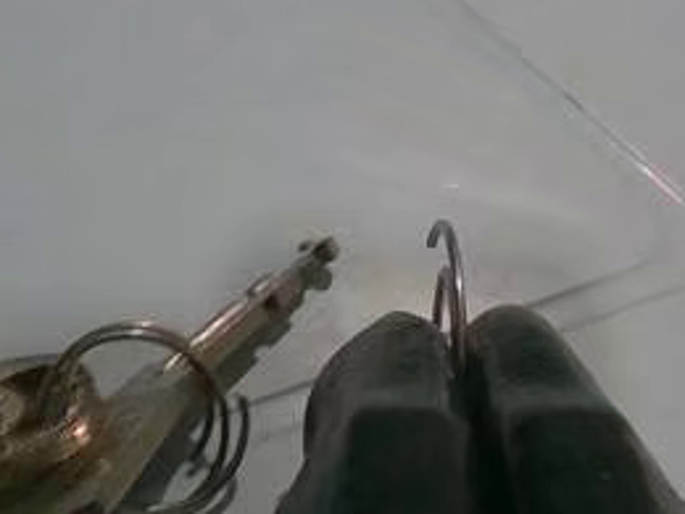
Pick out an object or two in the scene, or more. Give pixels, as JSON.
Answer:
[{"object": "split ring", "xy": [233, 433]}]

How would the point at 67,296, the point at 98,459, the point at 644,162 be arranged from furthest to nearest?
the point at 644,162 > the point at 67,296 > the point at 98,459

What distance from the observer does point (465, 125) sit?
164 millimetres

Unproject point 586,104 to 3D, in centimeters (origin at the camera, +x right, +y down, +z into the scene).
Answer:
(3.8, -2.4, 17.1)

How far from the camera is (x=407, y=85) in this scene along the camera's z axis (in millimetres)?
169

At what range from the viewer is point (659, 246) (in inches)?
5.95

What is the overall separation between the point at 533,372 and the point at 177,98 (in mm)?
87

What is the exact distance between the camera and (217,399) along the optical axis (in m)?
0.123

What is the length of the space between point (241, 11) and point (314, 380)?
7.4 cm

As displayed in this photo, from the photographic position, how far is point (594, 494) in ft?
0.219

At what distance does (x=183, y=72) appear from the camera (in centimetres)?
16.5

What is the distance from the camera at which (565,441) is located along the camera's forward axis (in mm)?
72

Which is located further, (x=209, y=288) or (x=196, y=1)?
(x=196, y=1)

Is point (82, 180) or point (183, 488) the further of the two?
point (82, 180)

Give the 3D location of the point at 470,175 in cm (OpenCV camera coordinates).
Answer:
(1.8, -1.2, 15.7)

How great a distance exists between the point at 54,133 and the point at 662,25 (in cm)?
10.4

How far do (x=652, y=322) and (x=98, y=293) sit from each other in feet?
0.233

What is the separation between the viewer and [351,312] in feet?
0.446
